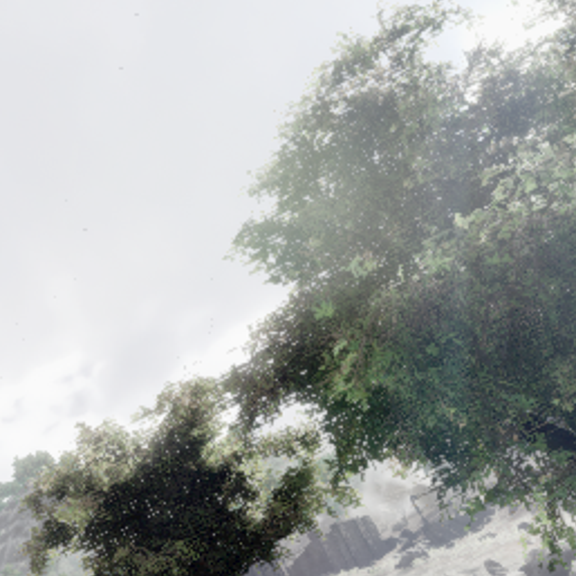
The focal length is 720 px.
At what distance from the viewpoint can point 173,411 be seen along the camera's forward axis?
18.2m

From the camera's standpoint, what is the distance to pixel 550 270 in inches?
154

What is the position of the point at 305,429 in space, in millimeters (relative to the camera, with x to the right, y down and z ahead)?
(221, 4183, 21480)

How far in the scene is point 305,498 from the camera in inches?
771

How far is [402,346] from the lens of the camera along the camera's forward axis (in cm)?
350

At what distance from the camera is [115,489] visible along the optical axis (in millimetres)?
19717

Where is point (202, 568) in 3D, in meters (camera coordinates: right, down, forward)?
(-2.57, 7.83, 19.79)

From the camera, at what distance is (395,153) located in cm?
1390

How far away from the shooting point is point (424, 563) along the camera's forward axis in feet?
249

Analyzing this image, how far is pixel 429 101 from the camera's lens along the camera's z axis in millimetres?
10632

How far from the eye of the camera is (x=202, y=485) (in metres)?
20.2

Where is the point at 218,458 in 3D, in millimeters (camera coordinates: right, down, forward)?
(-2129, 4759, 19766)
